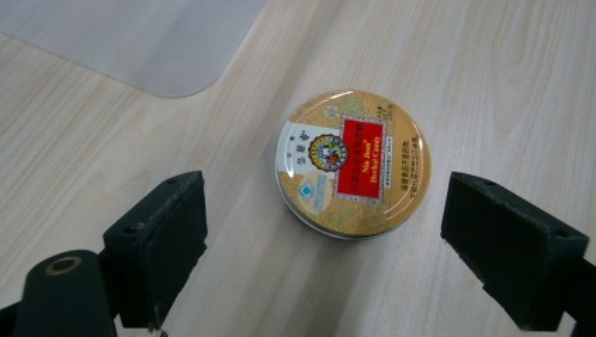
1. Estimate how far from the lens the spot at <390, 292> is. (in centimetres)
14.1 centimetres.
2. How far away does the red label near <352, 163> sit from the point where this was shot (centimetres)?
13.6 centimetres.
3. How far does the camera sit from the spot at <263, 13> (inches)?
7.6 inches.
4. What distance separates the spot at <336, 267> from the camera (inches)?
5.7 inches.
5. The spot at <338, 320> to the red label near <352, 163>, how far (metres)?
0.071 metres.
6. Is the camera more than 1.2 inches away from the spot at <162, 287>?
Yes.
